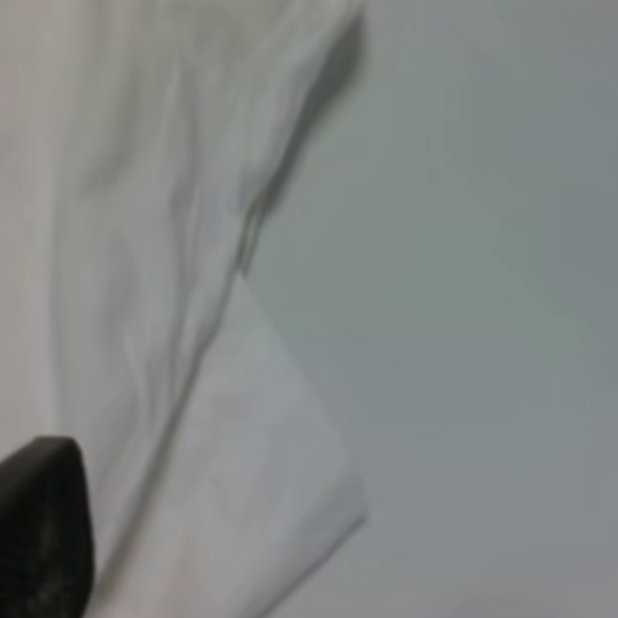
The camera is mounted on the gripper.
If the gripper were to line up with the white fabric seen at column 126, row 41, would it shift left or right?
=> Left
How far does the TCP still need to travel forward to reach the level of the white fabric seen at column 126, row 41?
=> 17.4 centimetres
